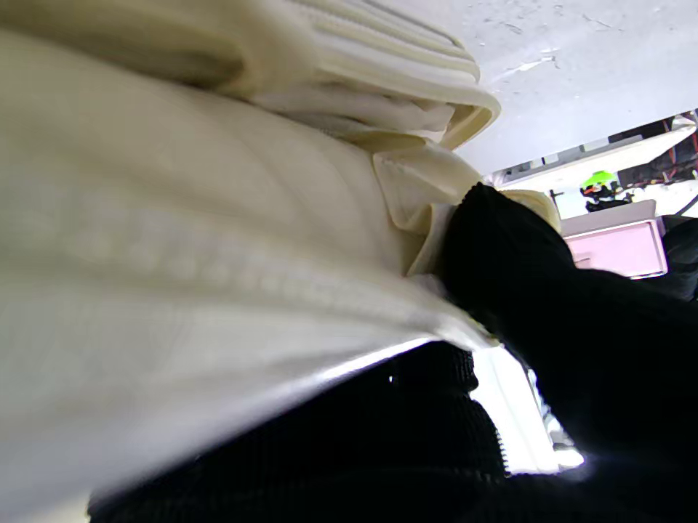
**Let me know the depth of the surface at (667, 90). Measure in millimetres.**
Roughly 559 millimetres

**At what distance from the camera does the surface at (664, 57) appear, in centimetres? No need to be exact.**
Roughly 40 centimetres

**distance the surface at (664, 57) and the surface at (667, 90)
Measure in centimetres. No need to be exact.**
Roughly 20 centimetres

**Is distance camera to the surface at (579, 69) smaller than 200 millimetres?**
No

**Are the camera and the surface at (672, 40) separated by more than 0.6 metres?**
No

